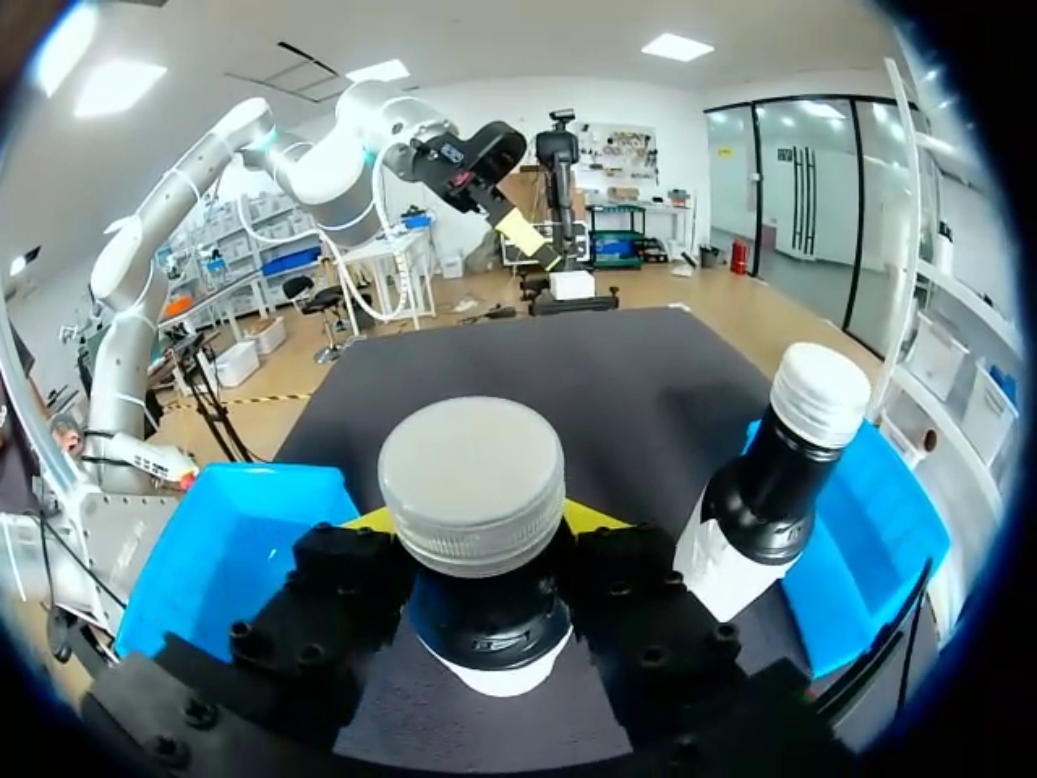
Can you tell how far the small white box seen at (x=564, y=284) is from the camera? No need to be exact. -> Approximately 2.37 m
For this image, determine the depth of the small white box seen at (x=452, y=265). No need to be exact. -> Approximately 3.80 m
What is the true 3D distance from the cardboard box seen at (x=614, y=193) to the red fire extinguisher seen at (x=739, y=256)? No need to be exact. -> Approximately 1.75 m
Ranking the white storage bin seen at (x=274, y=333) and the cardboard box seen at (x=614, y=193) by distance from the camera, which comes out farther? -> The cardboard box
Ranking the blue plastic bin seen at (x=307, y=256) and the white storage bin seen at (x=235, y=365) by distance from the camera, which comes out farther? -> The blue plastic bin
